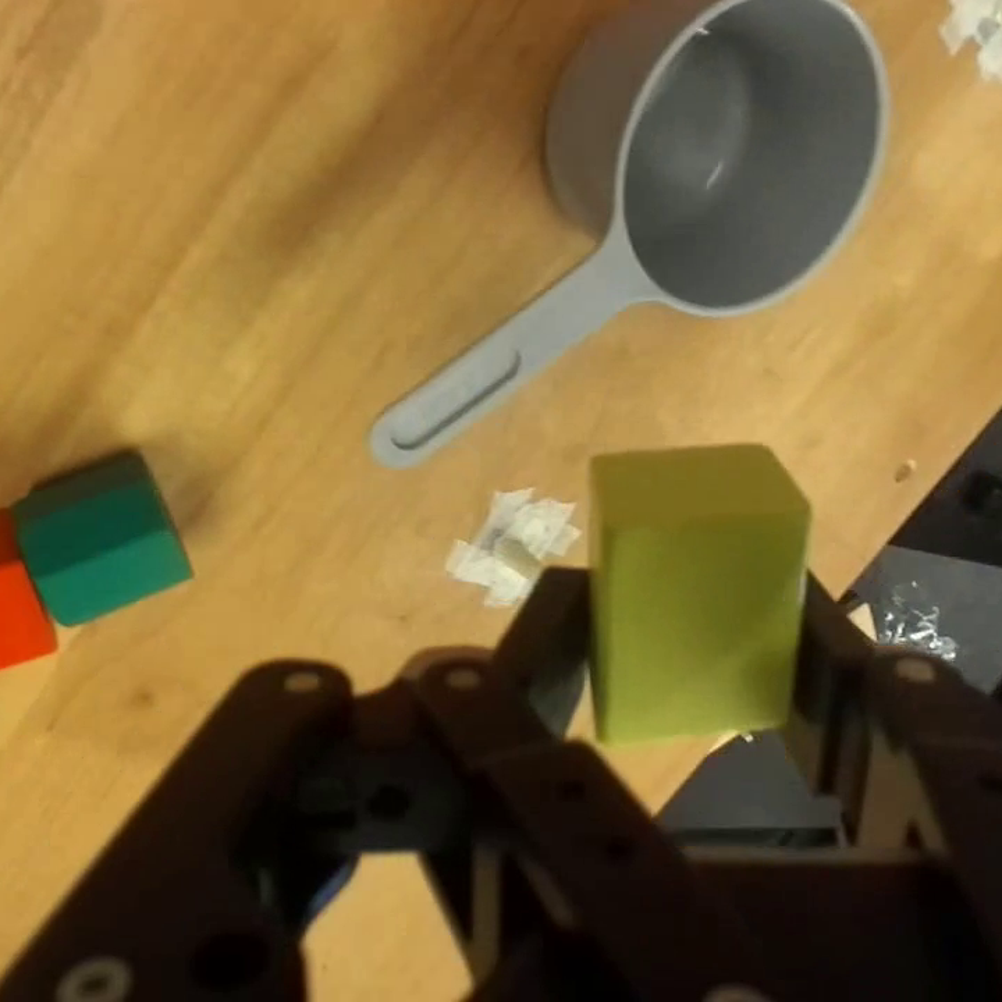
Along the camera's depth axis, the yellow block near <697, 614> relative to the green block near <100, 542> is closer.
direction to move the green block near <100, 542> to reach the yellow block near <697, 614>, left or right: right
